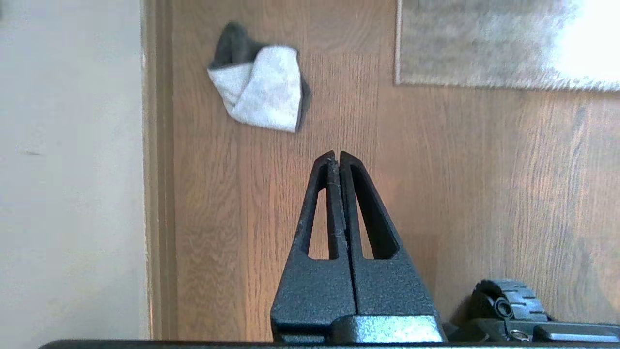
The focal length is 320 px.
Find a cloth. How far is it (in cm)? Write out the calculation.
Pixel: (255, 74)
Edge pixels: (211, 62), (309, 100)
Size in pixels = sqrt((309 - 211)^2 + (100 - 62)^2) = 105 px
Physical size ≈ 17.7 cm
Distance from the camera = focal length * physical size / size in pixels = 320 * 17.7 / 105 = 53.9 cm
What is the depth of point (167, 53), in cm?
53.3
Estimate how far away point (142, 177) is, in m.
0.49
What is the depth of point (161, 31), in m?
0.52
